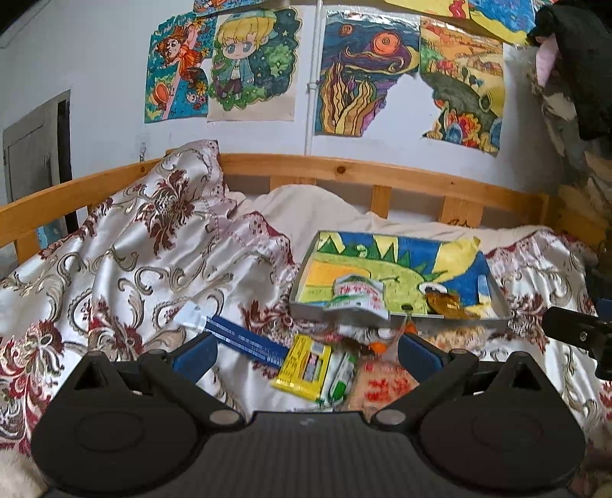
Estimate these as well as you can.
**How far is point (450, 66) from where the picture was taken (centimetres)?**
54.9

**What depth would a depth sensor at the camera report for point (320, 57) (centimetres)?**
60.3

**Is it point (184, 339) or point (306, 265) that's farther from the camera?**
point (306, 265)

